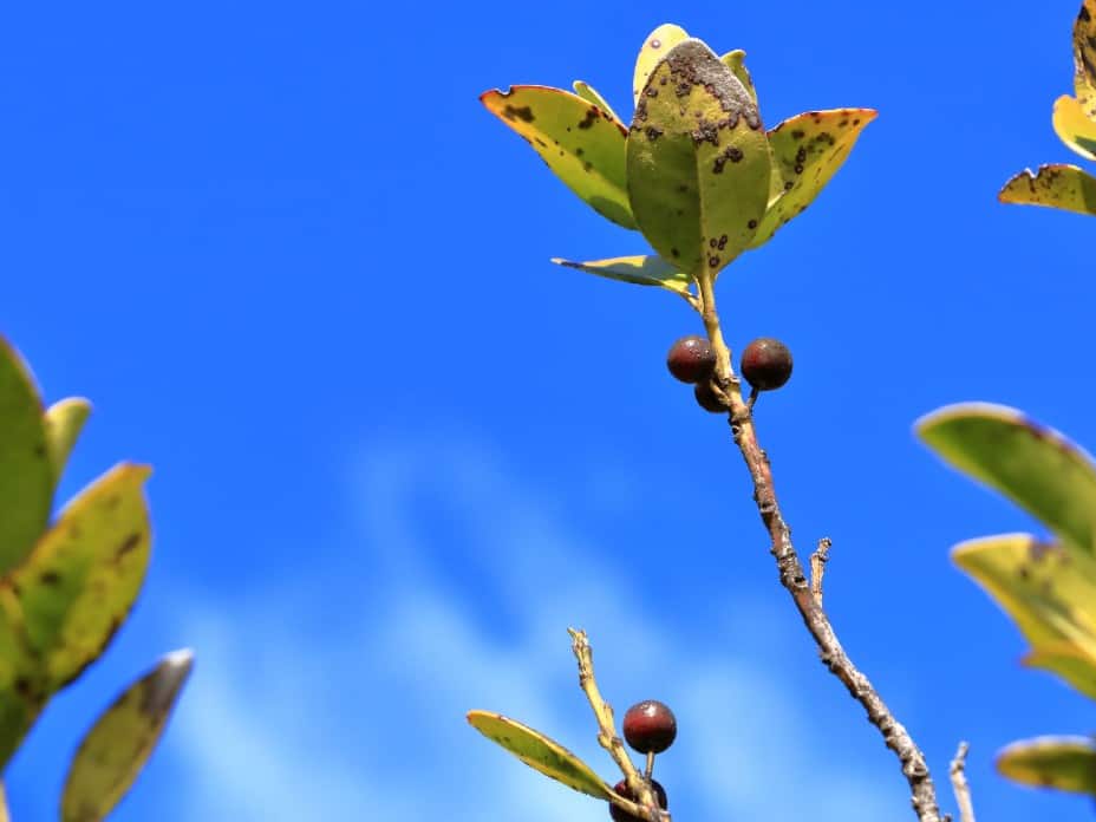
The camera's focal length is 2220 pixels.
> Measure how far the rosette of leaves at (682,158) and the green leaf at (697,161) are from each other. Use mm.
~3 mm
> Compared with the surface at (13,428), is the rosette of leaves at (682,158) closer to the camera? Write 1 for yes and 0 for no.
0
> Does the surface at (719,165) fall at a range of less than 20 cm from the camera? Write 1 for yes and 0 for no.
0
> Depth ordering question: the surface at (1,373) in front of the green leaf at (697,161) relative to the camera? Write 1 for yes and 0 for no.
1
